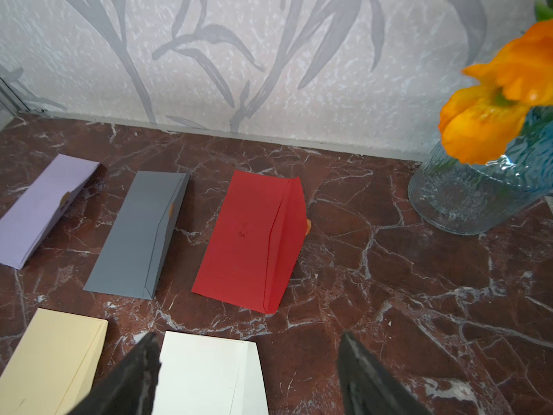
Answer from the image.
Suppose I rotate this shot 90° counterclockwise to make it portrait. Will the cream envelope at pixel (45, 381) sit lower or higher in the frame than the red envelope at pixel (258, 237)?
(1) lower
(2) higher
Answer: 1
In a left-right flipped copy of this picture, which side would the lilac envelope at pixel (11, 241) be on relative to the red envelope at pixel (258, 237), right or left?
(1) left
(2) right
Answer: 2
